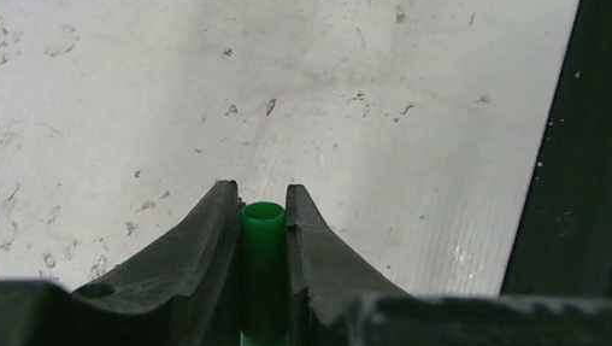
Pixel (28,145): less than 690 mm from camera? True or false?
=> True
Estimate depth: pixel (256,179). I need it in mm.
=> The camera is 315 mm from pixel (256,179).
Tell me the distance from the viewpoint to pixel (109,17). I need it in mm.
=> Approximately 329 mm.
